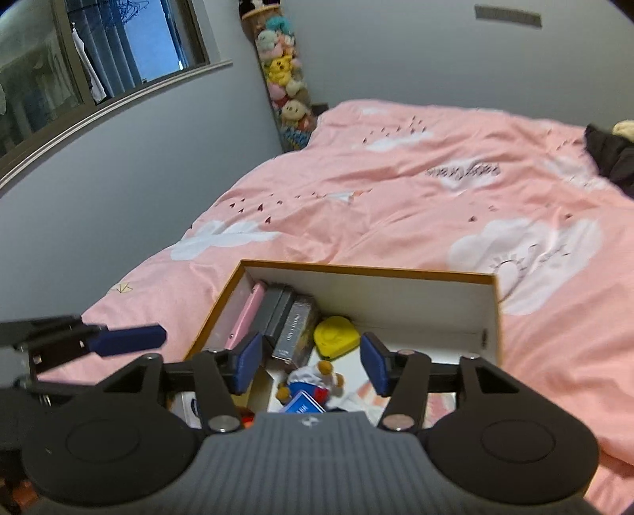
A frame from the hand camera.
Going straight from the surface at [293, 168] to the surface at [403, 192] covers 28.7 cm.
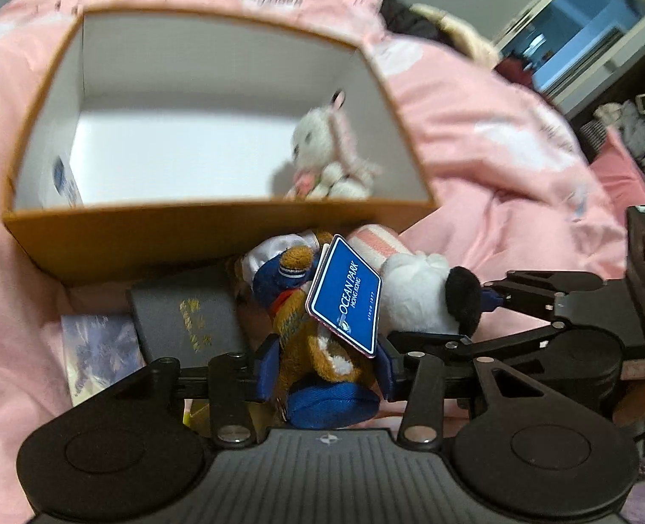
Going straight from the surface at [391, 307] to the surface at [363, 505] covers 14.9 cm.
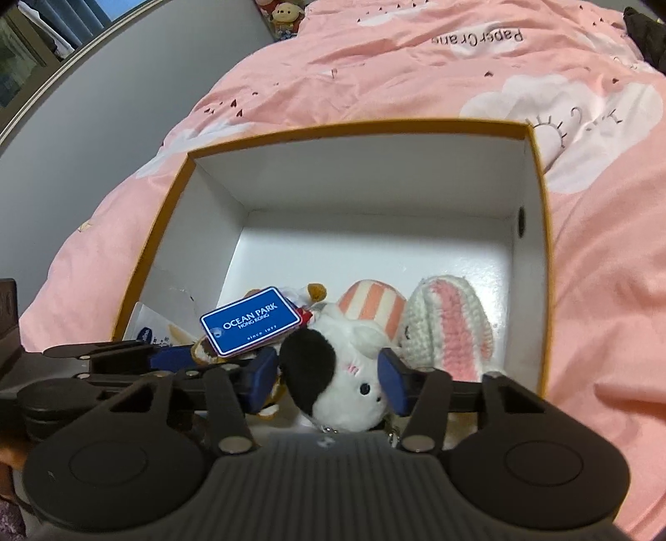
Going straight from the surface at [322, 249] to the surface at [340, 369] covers 15.3 cm.
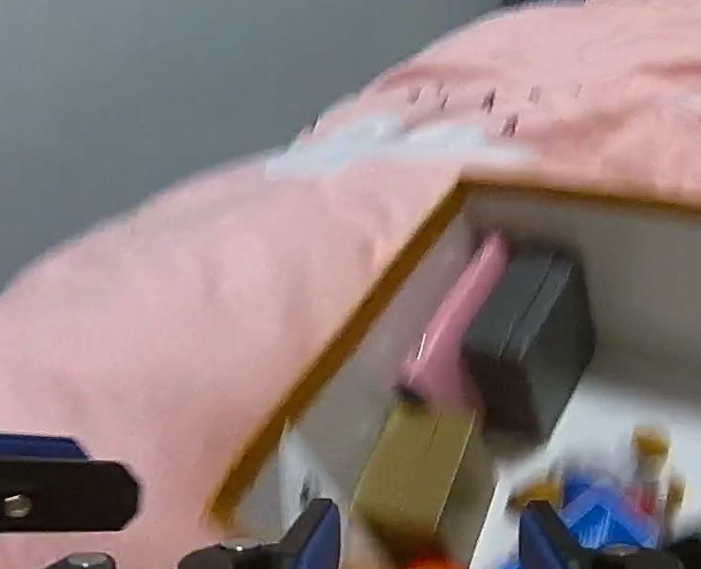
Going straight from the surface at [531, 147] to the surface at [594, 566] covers 42.6 cm.
